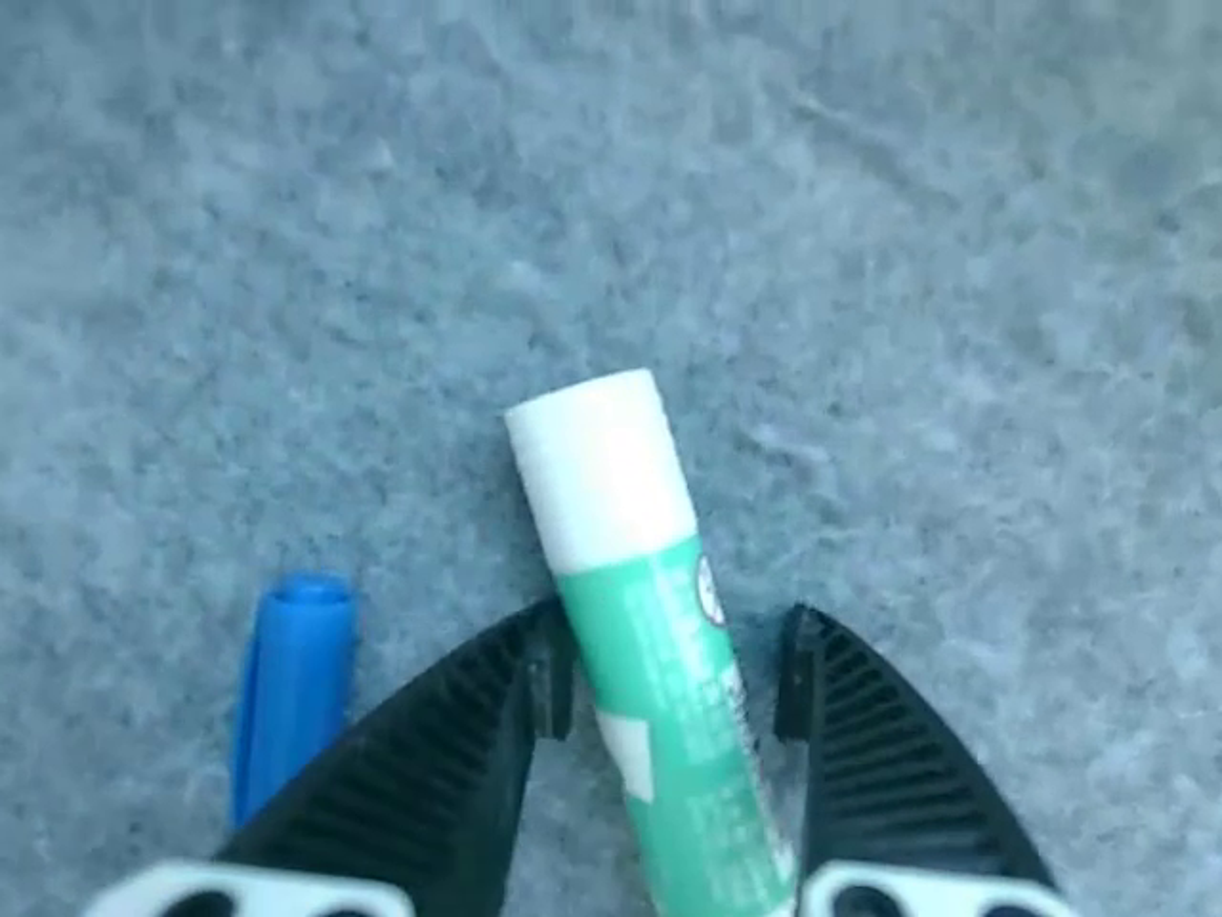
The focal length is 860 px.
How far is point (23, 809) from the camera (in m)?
0.129
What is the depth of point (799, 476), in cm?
12.7
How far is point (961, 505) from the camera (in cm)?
12.7
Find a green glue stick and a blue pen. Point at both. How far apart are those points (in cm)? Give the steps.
Green glue stick: pixel (638, 575), depth ≈ 11.3 cm
Blue pen: pixel (294, 677), depth ≈ 11.9 cm
Difference across the image ≈ 5.0 cm
Depth difference = 11.9 − 11.3 = 0.6 cm
Total distance = √(difference across the image² + depth difference²) = √(5.0² + 0.6²) = 5.0 cm
